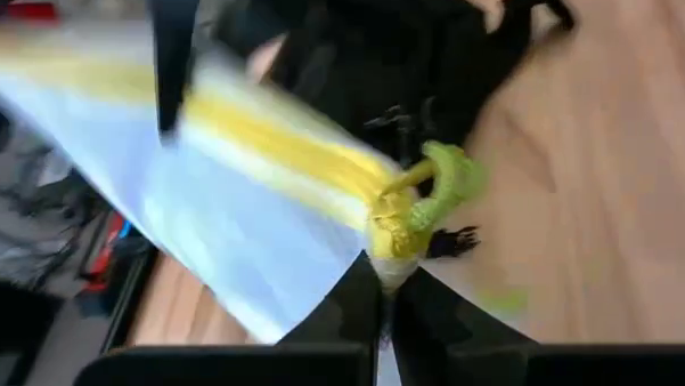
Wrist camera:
Depth estimate for the spot at pixel (x=619, y=32), please. I need it in centimeters. 40.5 centimetres
Depth estimate for the spot at pixel (x=377, y=281), please. I need it in centimeters. 8.4 centimetres
Depth estimate for the spot at pixel (x=588, y=122), please. I need it in centimeters. 36.9 centimetres
